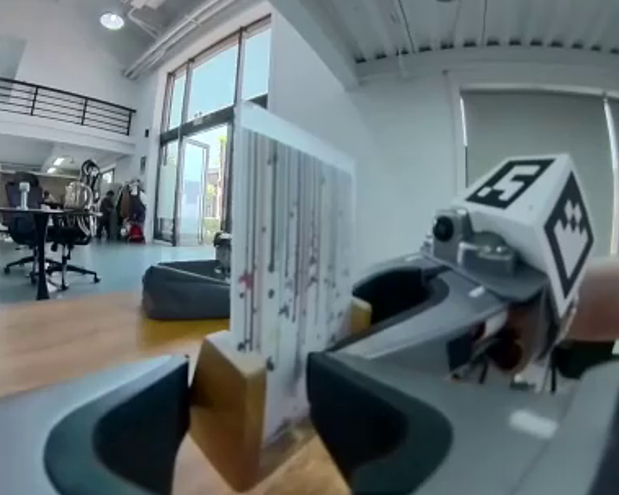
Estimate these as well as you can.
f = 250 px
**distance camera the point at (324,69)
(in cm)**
I'd say 274.7 cm.

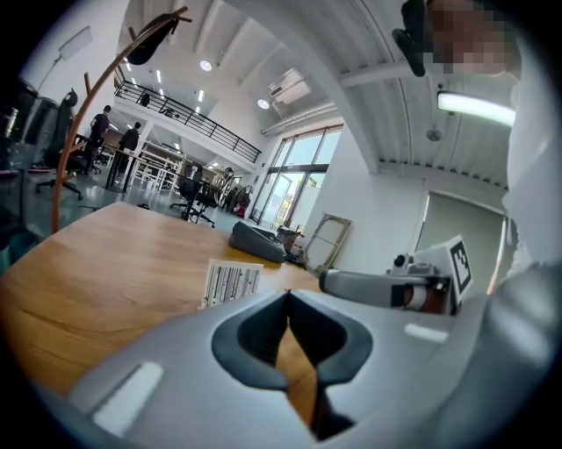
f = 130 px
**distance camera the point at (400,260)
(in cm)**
I'd say 14.4 cm.

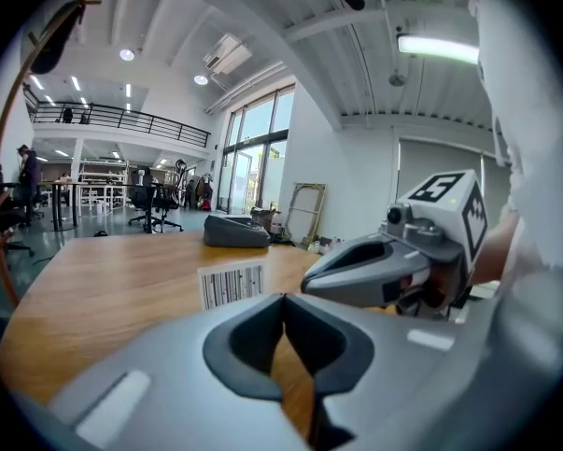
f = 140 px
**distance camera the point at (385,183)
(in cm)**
I'd say 205.3 cm.

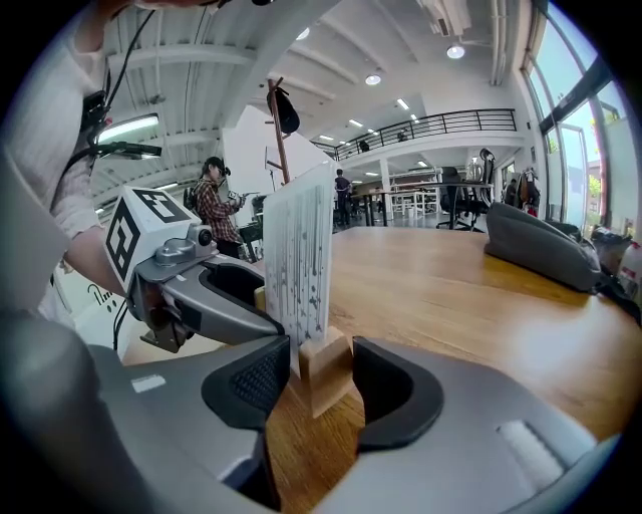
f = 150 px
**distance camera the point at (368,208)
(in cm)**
I'd say 336.8 cm.

